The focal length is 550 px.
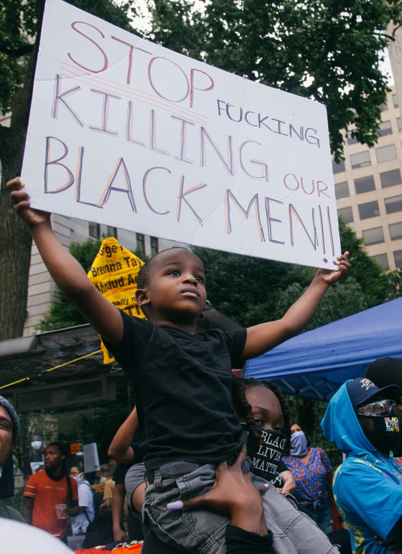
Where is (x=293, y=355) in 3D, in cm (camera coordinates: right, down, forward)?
(99, 83, 581)

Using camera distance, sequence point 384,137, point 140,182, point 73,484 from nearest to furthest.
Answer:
point 140,182
point 73,484
point 384,137

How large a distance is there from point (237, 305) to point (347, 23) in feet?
33.5

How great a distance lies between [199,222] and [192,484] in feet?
3.35

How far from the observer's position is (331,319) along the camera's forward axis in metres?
18.0

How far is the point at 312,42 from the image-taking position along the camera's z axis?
1191cm

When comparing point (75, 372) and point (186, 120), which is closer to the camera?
point (186, 120)

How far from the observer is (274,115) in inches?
103

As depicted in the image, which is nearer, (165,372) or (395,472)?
(165,372)

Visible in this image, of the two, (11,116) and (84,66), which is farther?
(11,116)

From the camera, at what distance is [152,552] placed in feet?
5.06

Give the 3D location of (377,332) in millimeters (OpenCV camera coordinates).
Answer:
(1736, 547, 5375)

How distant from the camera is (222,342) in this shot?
1901mm

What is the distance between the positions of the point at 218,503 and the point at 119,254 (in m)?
4.29

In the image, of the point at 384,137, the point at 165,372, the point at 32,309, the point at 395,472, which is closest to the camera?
the point at 165,372

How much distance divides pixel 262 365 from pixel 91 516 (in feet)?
9.57

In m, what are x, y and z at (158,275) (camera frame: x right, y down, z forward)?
(-0.15, -0.01, 1.93)

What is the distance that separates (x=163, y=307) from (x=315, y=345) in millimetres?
4070

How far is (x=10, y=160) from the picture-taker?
9.77 meters

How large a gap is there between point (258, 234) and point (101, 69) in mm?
933

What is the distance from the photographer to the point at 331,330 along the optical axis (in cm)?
593

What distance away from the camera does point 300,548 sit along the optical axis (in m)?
1.58

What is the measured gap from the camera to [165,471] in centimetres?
152
